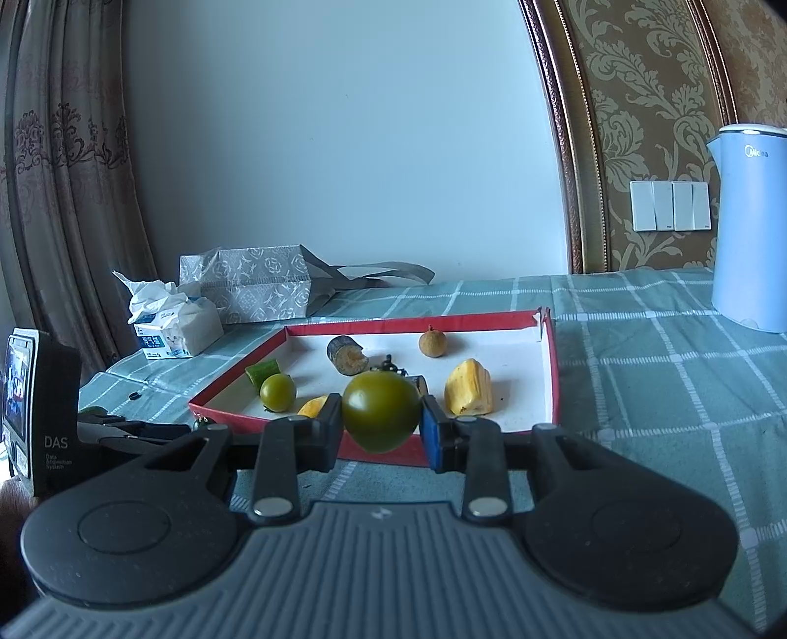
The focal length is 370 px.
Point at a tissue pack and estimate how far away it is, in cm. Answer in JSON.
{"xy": [176, 322], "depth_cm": 49.9}
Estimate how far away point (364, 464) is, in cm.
25.0
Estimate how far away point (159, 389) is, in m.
0.429
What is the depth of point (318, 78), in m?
0.722
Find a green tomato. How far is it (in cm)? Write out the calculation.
Location: (381, 404)
Endpoints: (381, 370), (381, 452)
Apparent size = 452 - 370 = 82 px
Physical size ≈ 2.9 cm
Depth = focal length * physical size / apparent size = 370 * 2.9 / 82 = 13.1 cm
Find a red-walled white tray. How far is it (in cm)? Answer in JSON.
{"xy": [512, 344], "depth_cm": 36.3}
